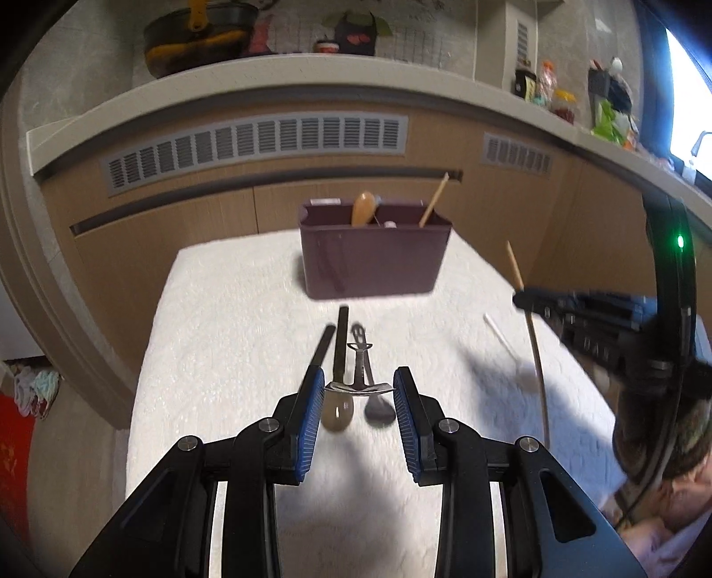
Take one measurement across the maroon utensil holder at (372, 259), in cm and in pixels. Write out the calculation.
True span ≈ 17.7 cm
Edges: (302, 252), (447, 244)
Apparent span = √((447 − 302)² + (252 − 244)²) = 145 px
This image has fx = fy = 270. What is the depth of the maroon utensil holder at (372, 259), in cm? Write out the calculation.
Depth = focal length × true span ÷ apparent span = 270 × 17.7 ÷ 145 = 33.0 cm
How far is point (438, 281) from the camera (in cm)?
40.2
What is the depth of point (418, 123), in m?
0.436
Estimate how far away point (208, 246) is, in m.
0.452
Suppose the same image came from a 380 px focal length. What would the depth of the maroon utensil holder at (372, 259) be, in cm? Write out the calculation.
Depth = focal length × true span ÷ apparent span = 380 × 17.7 ÷ 145 = 46.4 cm
